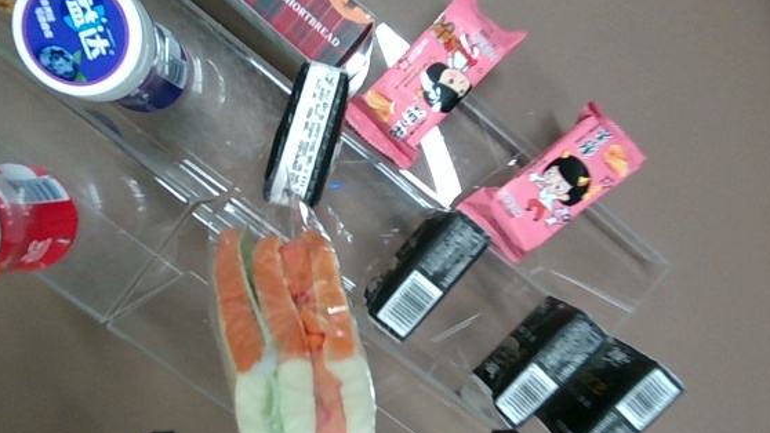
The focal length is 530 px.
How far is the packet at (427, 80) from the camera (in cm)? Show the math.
Physical size: about 11.1 cm
Edge pixels: (370, 144), (485, 16)
Apparent size = sqrt((485 - 370)^2 + (144 - 16)^2) = 172 px
Distance = focal length * physical size / apparent size = 530 * 11.1 / 172 = 34.2 cm
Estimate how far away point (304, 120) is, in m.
0.266
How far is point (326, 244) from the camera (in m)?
0.238
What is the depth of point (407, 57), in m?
0.341
